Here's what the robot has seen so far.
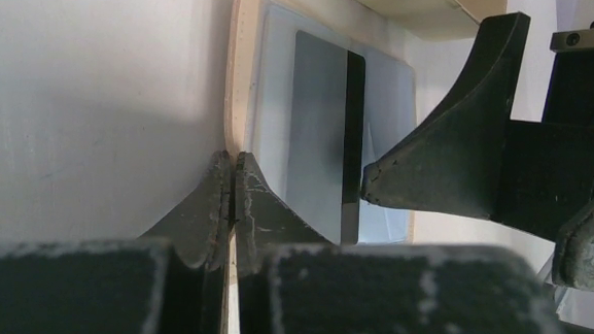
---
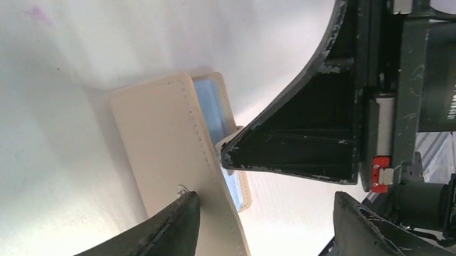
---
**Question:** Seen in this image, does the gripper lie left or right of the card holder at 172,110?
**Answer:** right

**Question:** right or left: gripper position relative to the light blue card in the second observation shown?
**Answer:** right

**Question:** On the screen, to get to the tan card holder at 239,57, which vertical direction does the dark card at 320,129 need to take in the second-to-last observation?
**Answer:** up

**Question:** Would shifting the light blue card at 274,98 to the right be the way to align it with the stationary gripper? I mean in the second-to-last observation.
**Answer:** nope

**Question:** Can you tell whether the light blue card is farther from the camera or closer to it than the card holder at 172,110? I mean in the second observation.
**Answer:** farther

